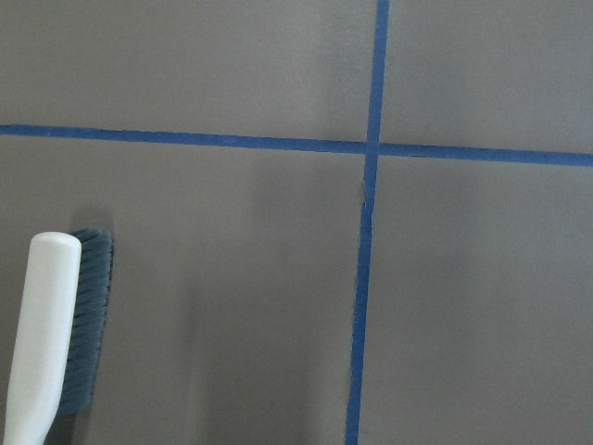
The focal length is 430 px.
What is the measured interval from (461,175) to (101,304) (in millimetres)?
314

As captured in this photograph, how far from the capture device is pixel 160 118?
37.6cm

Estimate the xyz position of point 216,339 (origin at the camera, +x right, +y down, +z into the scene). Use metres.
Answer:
(-0.067, 0.097, 0.351)

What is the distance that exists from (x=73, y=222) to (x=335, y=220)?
0.23 m

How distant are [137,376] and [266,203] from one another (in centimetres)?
17.8

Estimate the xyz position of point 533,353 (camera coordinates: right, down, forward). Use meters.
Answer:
(0.178, 0.100, 0.324)

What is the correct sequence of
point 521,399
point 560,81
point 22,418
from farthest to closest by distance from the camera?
point 560,81, point 521,399, point 22,418

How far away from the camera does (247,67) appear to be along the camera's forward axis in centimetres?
37.2

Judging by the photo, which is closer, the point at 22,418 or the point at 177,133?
the point at 22,418

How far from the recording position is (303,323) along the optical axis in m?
0.34

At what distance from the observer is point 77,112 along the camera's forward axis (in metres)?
0.39

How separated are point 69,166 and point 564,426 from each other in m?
0.45

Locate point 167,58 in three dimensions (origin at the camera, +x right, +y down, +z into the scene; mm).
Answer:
(-116, -144, 381)

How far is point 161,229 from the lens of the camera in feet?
1.20

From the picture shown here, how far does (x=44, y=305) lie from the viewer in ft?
1.01

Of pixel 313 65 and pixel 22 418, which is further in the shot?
pixel 313 65

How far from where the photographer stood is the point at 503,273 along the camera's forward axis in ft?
1.09

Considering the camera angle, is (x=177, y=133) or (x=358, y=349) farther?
(x=177, y=133)

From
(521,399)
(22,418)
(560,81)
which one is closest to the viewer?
(22,418)

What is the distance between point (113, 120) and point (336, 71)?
0.20 metres

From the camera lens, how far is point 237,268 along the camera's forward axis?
355 mm

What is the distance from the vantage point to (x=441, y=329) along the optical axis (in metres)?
0.33

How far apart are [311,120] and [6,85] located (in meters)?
0.29
